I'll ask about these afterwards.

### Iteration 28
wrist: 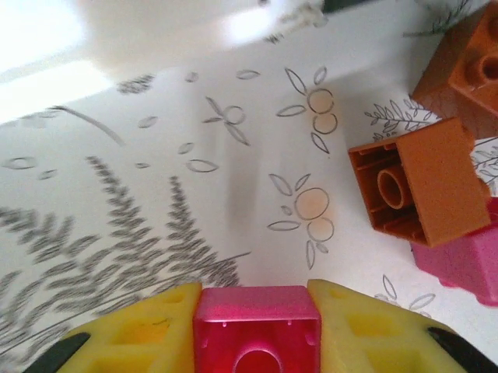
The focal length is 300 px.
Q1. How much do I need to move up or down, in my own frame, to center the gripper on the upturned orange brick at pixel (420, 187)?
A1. Up: 3.7 cm


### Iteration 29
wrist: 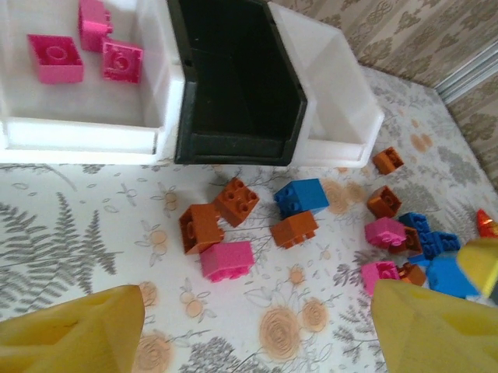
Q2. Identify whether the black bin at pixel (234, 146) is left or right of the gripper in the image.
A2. Left

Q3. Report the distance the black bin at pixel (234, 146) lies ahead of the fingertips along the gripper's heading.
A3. About 18.8 cm


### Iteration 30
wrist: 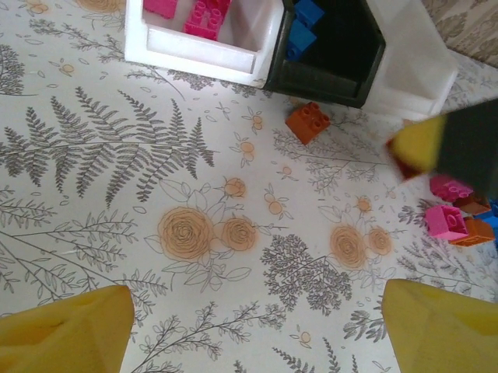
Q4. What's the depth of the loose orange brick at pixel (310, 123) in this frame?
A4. About 29.6 cm


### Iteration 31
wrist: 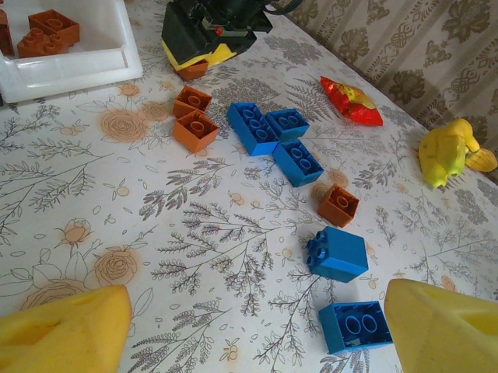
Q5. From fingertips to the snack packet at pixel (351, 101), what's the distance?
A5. About 42.2 cm


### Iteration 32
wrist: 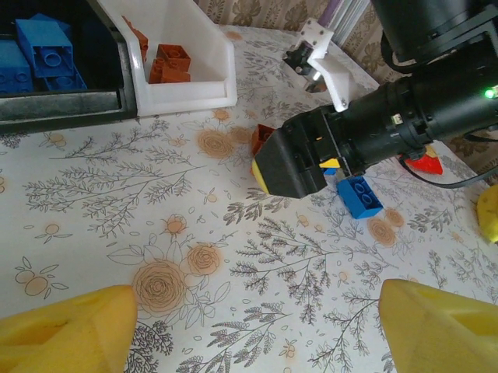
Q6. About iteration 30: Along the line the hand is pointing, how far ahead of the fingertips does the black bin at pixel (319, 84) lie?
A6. About 24.7 cm

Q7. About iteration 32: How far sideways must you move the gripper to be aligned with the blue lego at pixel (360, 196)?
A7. Right: 12.5 cm

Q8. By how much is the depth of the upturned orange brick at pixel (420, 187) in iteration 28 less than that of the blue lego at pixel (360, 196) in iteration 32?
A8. 27.6 cm

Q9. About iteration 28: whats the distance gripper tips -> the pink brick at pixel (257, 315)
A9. About 1.9 cm

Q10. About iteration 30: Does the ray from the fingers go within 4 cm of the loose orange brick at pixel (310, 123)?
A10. No

